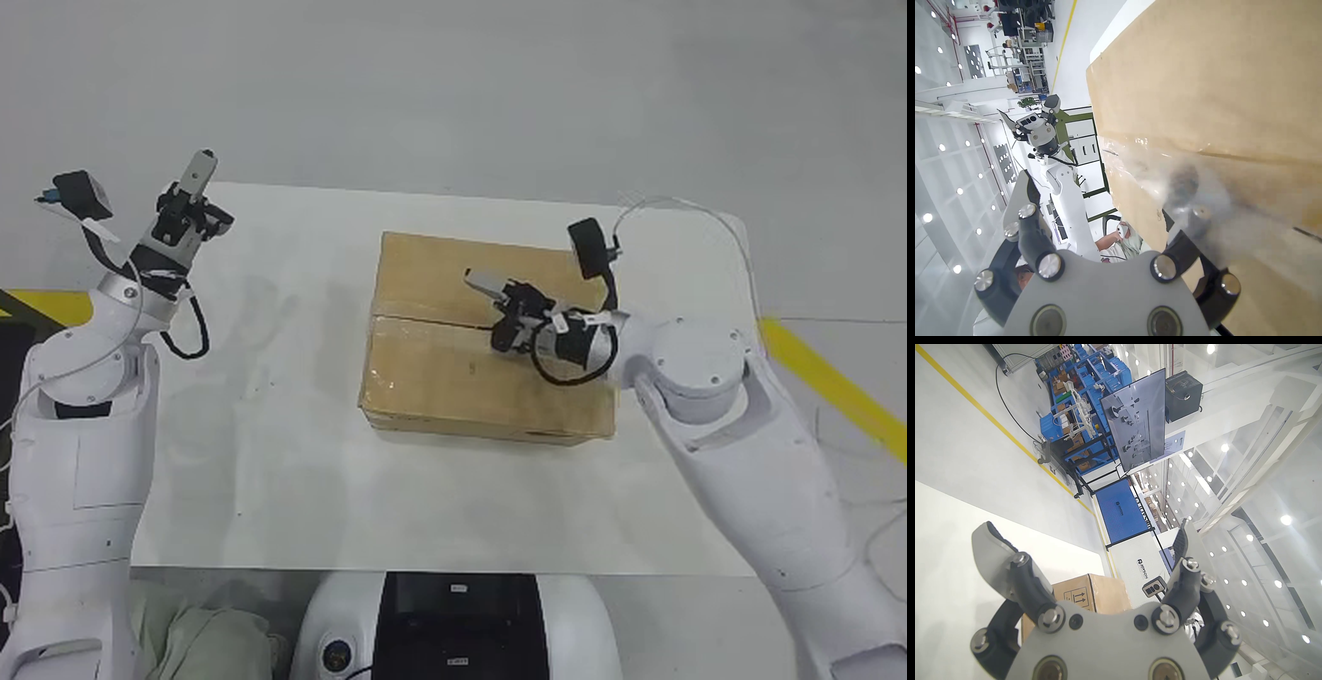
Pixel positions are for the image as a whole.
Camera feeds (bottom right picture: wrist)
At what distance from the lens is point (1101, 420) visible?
2979 millimetres

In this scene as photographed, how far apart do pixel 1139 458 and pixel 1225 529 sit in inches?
202.66

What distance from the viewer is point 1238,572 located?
212.21 inches

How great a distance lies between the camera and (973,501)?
951mm

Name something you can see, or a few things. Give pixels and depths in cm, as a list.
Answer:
- box [1102, 593]: 31.4 cm

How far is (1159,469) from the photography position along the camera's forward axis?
5482 mm

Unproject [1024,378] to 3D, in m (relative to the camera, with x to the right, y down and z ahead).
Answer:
(-1.616, -2.584, 2.699)

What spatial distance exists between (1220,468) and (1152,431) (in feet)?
11.78

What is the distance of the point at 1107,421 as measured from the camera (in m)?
1.95

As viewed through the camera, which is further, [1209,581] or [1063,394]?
[1063,394]

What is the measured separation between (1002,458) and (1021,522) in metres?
0.66

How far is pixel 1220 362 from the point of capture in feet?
10.35

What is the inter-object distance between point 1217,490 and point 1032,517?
5499mm

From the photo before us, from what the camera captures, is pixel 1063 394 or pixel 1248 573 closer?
pixel 1063 394

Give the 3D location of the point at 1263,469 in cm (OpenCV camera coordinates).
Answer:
(388.6, -116.1, 360.4)

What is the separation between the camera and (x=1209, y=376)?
312.1cm

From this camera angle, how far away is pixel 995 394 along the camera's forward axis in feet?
5.40

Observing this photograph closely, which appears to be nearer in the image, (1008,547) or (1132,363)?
(1008,547)
